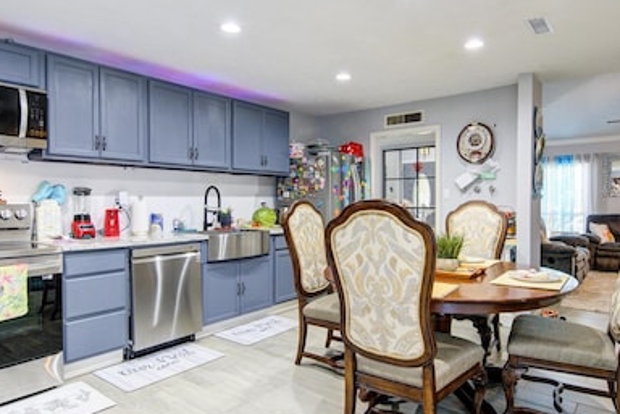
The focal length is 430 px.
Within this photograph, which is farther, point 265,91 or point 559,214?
point 559,214

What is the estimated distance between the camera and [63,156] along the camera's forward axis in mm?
3156

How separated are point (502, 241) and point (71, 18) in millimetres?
3387

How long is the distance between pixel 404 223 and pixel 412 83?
10.2 ft

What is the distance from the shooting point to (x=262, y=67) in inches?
149

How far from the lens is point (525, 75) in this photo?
159 inches

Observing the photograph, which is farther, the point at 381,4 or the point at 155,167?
the point at 155,167

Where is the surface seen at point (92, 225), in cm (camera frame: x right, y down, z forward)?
(-172, 15, 342)

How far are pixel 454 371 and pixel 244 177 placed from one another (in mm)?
3627

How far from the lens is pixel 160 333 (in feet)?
10.9

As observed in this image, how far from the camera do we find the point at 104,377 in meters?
2.88

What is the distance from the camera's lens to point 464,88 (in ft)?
14.9

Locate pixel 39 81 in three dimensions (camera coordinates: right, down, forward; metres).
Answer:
(-1.89, -0.87, 3.02)

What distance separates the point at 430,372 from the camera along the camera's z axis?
174 centimetres

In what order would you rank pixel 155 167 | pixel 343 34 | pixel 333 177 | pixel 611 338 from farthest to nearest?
1. pixel 333 177
2. pixel 155 167
3. pixel 343 34
4. pixel 611 338

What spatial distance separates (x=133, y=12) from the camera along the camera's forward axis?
106 inches

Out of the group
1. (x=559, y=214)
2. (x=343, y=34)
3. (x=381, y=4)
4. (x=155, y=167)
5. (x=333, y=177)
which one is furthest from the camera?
(x=559, y=214)

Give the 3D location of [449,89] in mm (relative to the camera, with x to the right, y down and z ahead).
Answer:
(1514, -1264, 4617)

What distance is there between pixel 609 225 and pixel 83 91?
8.55m

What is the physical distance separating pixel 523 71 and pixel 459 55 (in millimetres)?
877

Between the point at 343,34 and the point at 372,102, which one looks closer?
the point at 343,34

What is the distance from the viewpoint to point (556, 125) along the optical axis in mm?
7517

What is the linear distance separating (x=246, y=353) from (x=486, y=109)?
3488 millimetres
